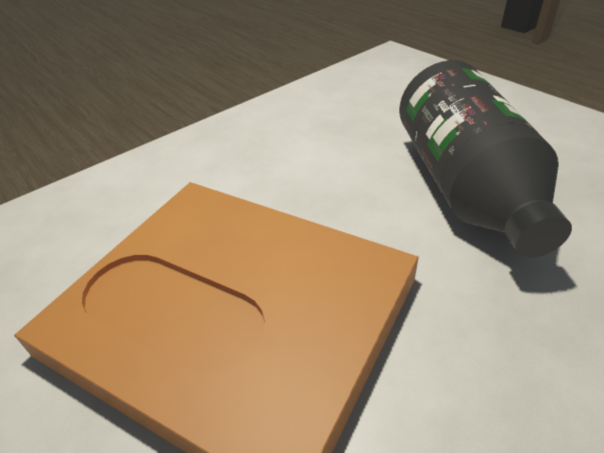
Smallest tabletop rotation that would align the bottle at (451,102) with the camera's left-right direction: 82°
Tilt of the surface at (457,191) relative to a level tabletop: 86°
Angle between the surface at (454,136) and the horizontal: 49°
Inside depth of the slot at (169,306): 0.4 cm
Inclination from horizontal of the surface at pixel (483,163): 51°
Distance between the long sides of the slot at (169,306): 4.9 cm
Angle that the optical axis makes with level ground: 43°
